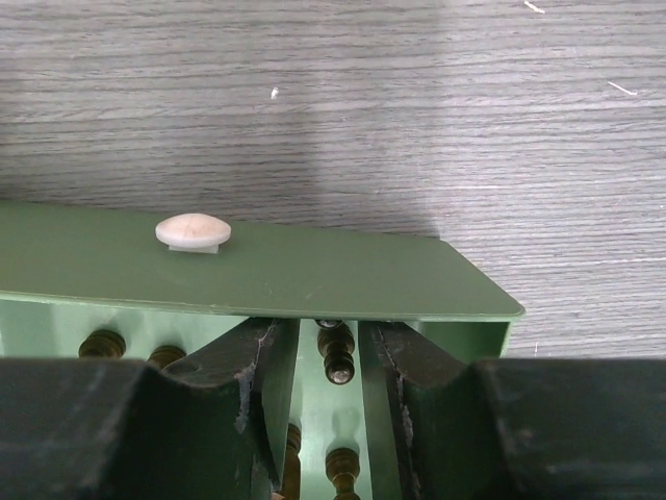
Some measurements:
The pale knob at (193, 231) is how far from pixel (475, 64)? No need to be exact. 11 centimeters
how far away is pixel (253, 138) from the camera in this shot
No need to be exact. 15 centimeters
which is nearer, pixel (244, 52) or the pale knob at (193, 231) the pale knob at (193, 231)
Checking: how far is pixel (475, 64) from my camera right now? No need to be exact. 15 centimeters
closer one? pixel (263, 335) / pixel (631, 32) pixel (263, 335)
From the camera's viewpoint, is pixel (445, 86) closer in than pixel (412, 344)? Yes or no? no
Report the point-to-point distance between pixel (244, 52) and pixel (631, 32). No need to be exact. 14 centimeters
